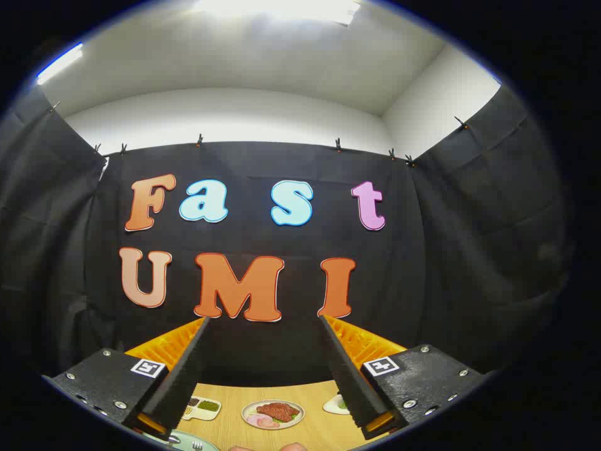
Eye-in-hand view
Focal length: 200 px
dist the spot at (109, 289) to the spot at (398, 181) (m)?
1.640 metres
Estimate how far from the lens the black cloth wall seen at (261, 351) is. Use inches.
27.7 inches
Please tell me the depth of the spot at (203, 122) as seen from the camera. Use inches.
53.8 inches
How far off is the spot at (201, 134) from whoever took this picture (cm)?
95.5 centimetres
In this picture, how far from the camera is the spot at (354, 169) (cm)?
101.0 centimetres
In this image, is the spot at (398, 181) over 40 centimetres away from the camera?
yep
